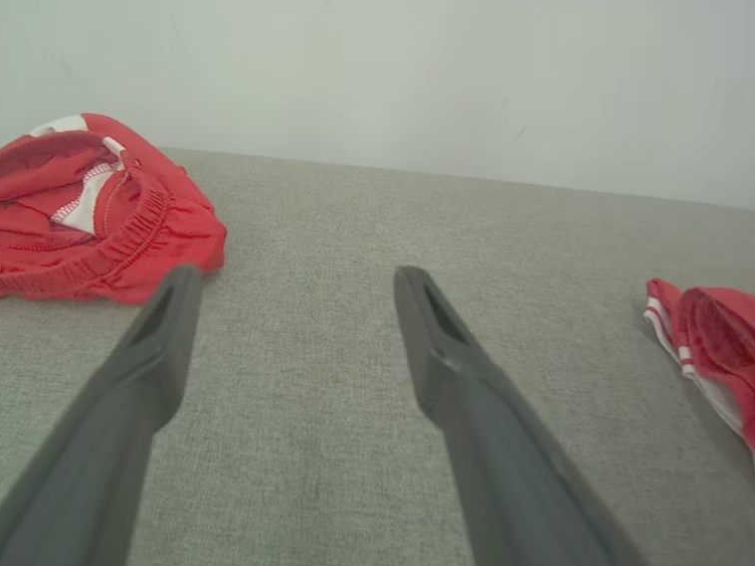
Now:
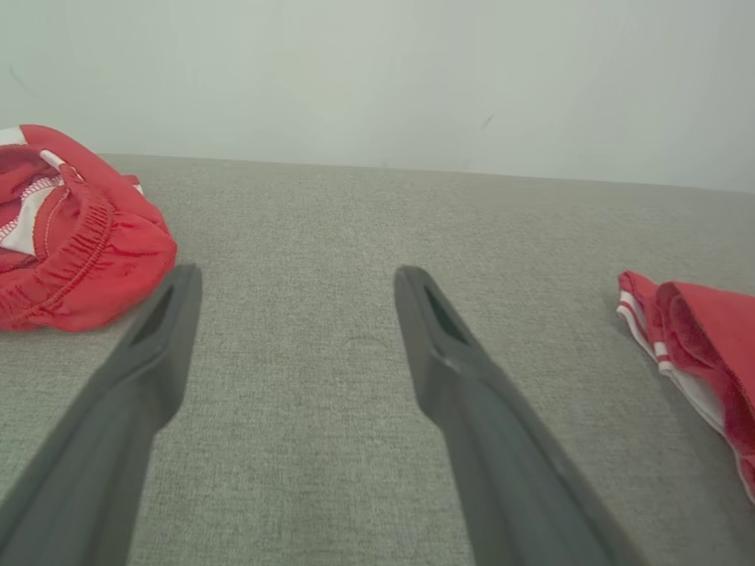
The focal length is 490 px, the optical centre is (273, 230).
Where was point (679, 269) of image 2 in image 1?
[708, 279]
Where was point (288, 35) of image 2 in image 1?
[330, 39]
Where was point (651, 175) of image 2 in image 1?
[685, 193]
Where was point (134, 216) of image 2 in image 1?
[187, 201]
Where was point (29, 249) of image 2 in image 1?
[88, 227]
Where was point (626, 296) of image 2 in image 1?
[653, 302]
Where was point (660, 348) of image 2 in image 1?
[684, 352]
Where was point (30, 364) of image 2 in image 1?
[88, 331]
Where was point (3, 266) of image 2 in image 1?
[64, 241]
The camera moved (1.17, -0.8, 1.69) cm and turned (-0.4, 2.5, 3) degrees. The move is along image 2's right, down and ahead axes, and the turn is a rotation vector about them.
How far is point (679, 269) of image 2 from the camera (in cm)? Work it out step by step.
Match in image 1: (708, 279)
Lens distortion: too large to triangulate
Estimated depth ≈ 31.0 cm
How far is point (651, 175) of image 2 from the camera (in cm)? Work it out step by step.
Match in image 1: (685, 193)
Lens distortion: too large to triangulate
Estimated depth ≈ 63.4 cm
